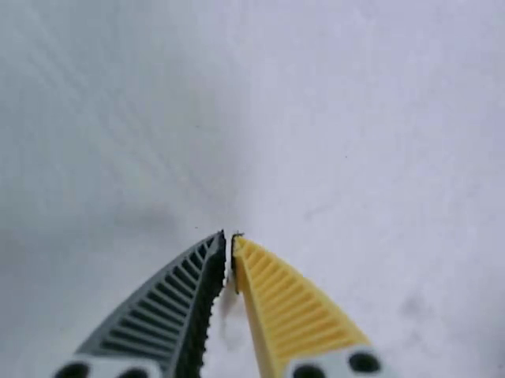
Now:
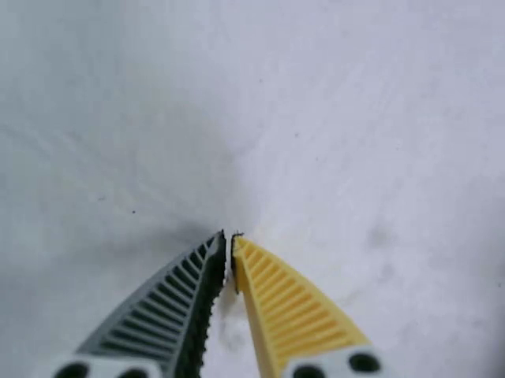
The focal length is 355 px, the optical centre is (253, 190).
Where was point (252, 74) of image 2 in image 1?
[340, 141]
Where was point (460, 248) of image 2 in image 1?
[481, 326]
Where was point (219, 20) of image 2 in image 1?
[323, 91]
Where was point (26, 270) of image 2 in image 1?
[114, 269]
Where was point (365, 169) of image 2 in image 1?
[417, 242]
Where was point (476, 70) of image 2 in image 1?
out of view
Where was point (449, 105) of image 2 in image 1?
[492, 203]
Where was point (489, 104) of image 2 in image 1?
out of view
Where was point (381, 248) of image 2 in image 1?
[418, 313]
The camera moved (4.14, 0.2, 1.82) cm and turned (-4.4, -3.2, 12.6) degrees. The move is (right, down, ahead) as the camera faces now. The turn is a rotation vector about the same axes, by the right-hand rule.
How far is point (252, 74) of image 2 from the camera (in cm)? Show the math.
Match in image 1: (340, 141)
Lens distortion: small
With the camera's turn undone = (340, 141) rotated by (4.4, 3.2, -12.6) degrees = (346, 91)
Parallax in x = 346 - 252 = 94 px
Pixels from centre = 346 - 253 = 93 px
Depth = (focal length · move right - pixels from centre · move ahead) / parallax = (355 · 4.14 - 93 · 1.82) / 94 = (1469.7 - 169.26) / 94 = 1300.44 / 94 = 13.8 cm
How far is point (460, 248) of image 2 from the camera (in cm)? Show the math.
Match in image 1: (481, 326)
Lens distortion: small
With the camera's turn undone = (481, 326) rotated by (4.4, 3.2, -12.6) degrees = (527, 245)
Parallax in x = 527 - 460 = 67 px
Pixels from centre = 527 - 253 = 274 px
Depth = (focal length · move right - pixels from centre · move ahead) / parallax = (355 · 4.14 - 274 · 1.82) / 67 = (1469.7 - 498.68) / 67 = 971.02 / 67 = 14.5 cm
